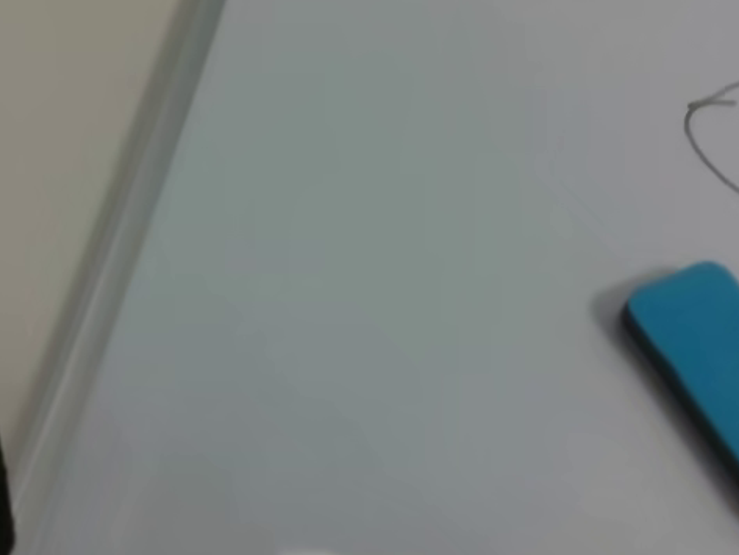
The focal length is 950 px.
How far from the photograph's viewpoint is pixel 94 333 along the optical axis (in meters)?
0.362

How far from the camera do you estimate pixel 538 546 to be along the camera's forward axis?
344mm

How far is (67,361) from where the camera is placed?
0.355 metres

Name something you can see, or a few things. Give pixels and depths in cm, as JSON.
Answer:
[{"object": "eraser", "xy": [724, 372], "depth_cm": 36.9}]

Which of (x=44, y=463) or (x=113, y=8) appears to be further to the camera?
(x=113, y=8)

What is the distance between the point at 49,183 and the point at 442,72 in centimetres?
18.7

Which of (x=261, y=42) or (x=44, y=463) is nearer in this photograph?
(x=44, y=463)

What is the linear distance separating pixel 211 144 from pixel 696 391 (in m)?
0.220

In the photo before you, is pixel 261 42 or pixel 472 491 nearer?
pixel 472 491

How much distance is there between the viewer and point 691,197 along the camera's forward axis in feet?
1.412

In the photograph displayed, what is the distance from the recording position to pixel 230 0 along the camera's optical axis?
0.454 metres

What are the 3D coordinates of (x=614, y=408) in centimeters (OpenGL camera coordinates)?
(9.4, -5.0, -37.5)

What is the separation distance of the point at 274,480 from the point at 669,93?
0.266 metres

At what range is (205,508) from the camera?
1.094 ft

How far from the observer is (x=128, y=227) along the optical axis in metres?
0.387

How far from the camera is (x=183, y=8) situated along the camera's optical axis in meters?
0.449

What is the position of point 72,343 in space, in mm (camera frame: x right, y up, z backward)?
(-113, -25, -359)

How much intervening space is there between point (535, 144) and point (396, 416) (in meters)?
0.149
